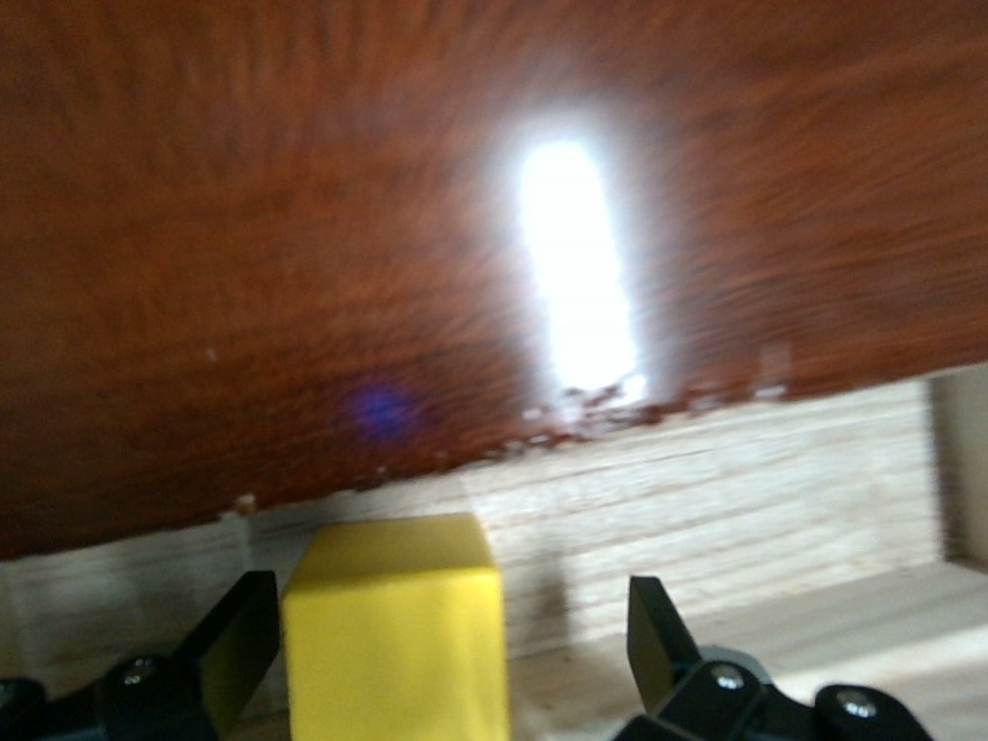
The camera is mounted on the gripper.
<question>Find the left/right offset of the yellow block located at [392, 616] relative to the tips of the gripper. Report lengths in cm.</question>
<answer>left by 1.3</answer>
